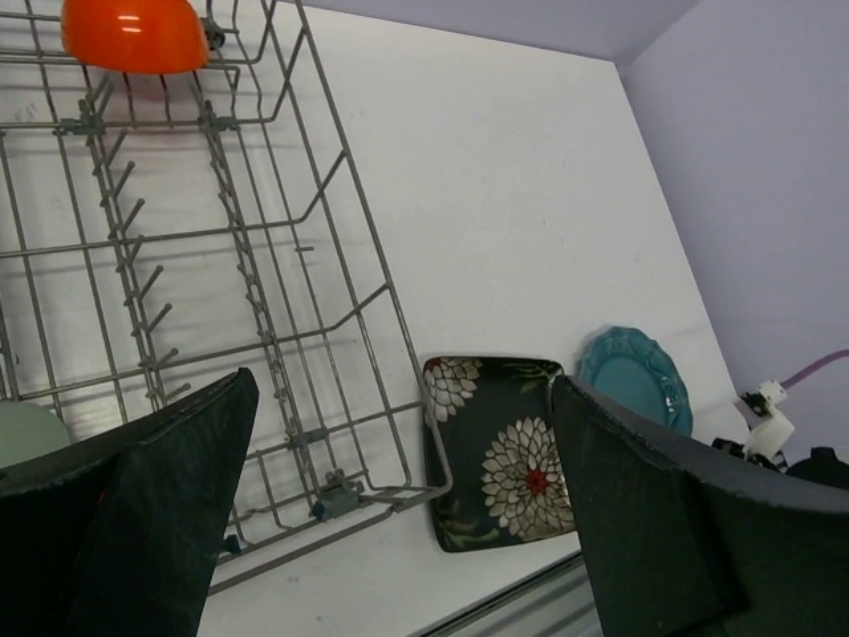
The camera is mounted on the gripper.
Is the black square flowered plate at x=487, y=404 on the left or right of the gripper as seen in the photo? With the gripper as reference, the black square flowered plate at x=487, y=404 sits to the right.
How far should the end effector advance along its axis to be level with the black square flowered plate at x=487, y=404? Along the tool axis, the black square flowered plate at x=487, y=404 sits beyond the tool tip by 21 cm.
